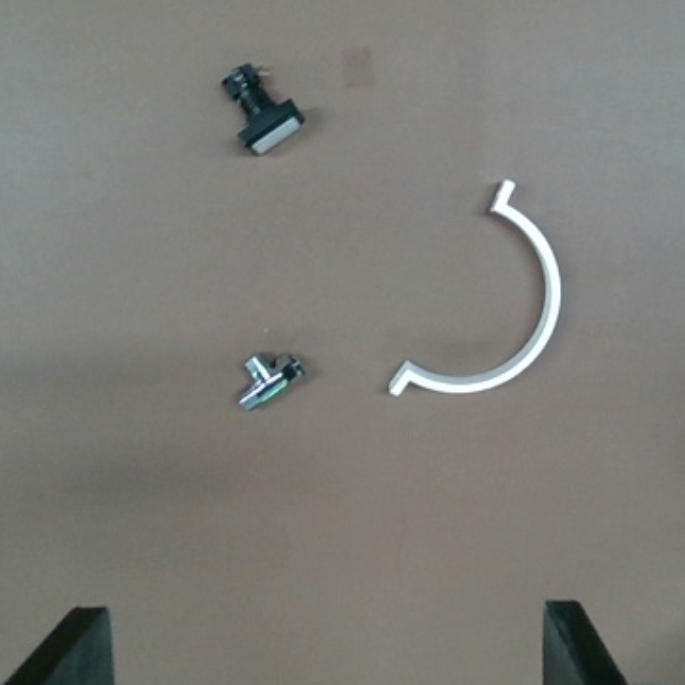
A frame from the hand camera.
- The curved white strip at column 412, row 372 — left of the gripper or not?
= no
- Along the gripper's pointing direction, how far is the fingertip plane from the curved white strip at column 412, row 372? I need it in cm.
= 44.0
